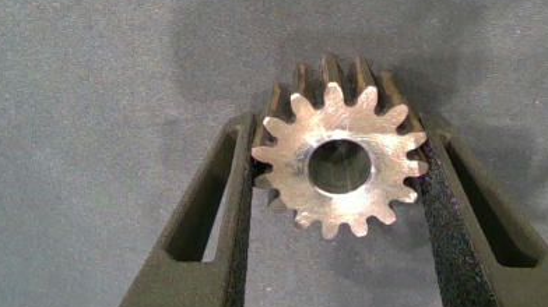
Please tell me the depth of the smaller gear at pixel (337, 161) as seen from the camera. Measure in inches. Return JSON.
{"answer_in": 4.6}

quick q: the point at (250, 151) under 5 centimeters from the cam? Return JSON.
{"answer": false}

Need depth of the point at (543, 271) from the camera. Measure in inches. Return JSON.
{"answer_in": 2.9}

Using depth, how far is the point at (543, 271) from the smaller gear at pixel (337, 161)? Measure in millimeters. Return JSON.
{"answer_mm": 55}

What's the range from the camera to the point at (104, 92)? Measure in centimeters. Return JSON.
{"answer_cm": 13.1}

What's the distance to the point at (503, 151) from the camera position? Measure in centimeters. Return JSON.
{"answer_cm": 13.2}

